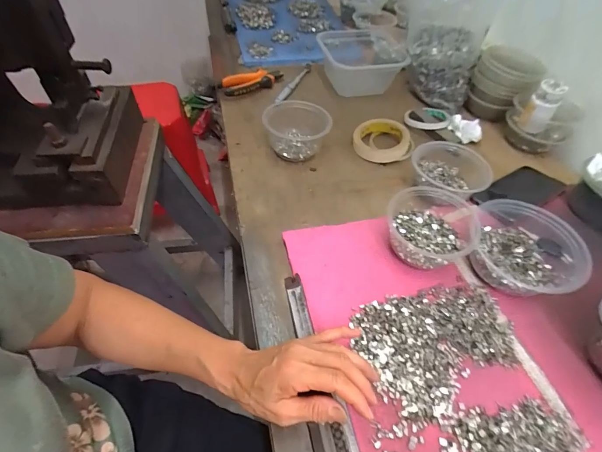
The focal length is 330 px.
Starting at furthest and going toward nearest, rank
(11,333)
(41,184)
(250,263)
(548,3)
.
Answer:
(548,3), (41,184), (250,263), (11,333)

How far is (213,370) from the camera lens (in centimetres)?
32.9

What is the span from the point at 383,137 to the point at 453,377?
1.416 ft

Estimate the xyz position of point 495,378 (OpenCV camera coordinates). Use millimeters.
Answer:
(210, 165, 353)

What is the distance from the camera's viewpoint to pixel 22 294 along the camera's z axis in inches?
9.68

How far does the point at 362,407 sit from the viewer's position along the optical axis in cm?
28.6

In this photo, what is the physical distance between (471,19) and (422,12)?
0.316ft

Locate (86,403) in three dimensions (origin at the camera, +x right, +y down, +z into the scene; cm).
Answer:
(-25.9, 21.4, 39.3)

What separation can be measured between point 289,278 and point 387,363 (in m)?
0.151

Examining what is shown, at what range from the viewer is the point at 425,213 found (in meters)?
0.459

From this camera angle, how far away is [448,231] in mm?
444

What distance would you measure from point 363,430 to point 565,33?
785 millimetres

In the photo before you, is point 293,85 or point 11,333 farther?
point 293,85

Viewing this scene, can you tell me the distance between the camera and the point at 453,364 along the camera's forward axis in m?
0.359

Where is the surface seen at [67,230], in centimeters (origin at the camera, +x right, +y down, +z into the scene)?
(-36.0, 0.6, 50.2)

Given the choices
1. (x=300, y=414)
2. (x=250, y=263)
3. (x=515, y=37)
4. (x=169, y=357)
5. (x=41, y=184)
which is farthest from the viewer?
(x=515, y=37)

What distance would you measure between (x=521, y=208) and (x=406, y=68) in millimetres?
403

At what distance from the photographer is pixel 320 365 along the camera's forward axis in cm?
30.2

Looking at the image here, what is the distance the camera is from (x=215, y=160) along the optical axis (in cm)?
156.4

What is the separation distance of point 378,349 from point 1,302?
0.337m

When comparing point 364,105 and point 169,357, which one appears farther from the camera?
point 364,105

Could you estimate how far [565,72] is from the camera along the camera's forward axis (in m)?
0.632

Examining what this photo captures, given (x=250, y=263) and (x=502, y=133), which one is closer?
(x=250, y=263)
